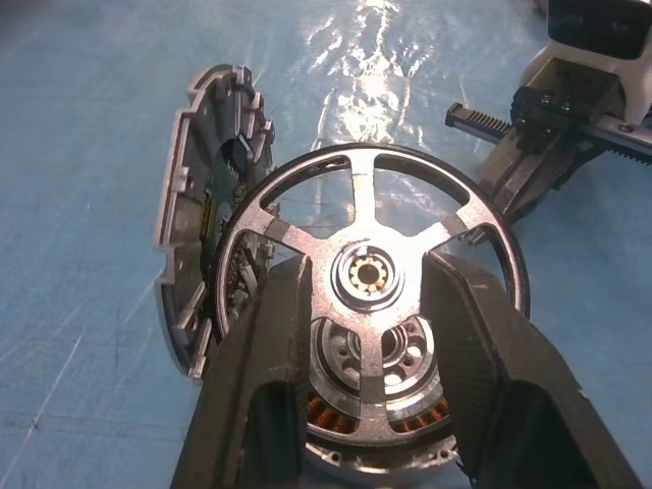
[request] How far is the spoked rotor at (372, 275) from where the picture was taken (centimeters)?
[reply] 10
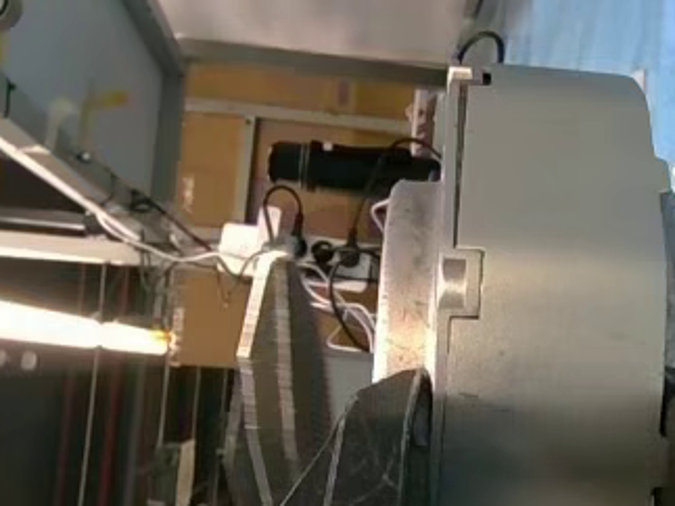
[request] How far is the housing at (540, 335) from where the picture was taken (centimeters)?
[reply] 9
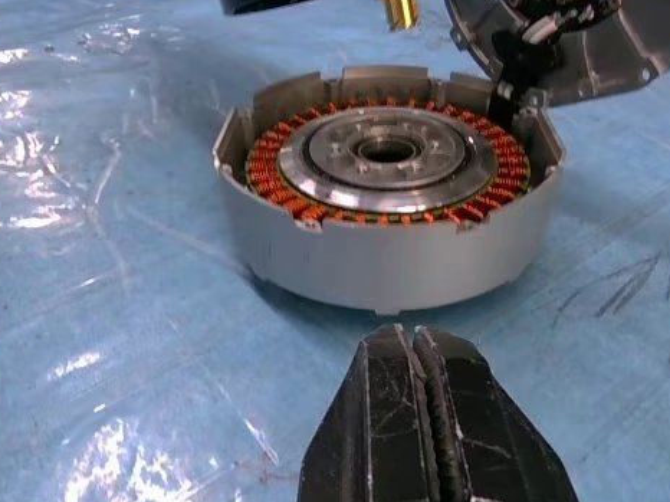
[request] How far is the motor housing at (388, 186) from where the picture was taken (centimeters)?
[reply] 14
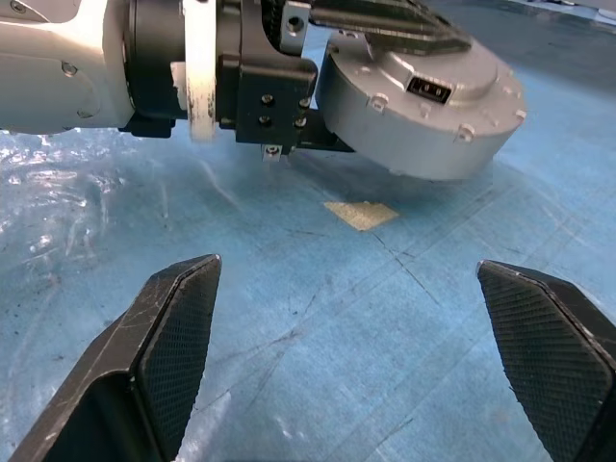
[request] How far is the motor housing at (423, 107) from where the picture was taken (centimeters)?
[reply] 15
